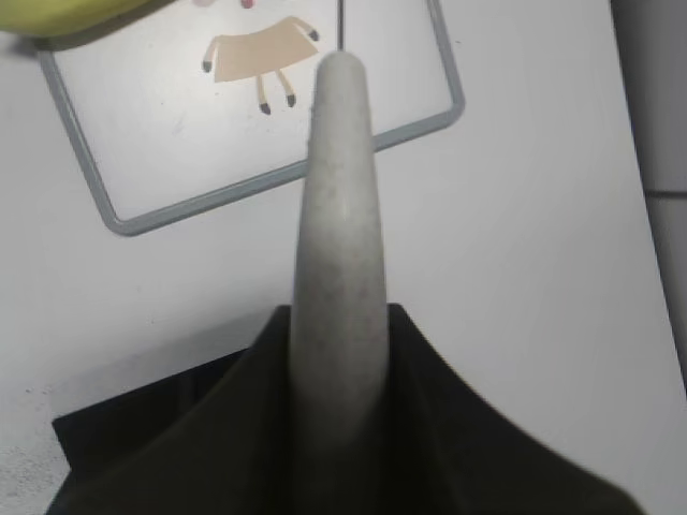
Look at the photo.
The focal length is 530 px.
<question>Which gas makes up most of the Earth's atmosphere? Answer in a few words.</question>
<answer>Nitrogen gas</answer>
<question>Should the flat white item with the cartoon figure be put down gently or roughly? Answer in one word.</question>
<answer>Gently</answer>
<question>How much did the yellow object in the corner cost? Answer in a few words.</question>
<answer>Can't tell from the photo</answer>
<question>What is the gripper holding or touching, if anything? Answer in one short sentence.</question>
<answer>It may be holding the long grey tapered thing in the middle, but that could be part of the gripper itself.</answer>
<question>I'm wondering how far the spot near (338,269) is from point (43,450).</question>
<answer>The spot near (338,269) lies at a distance from point (43,450) of about 30 cm.</answer>
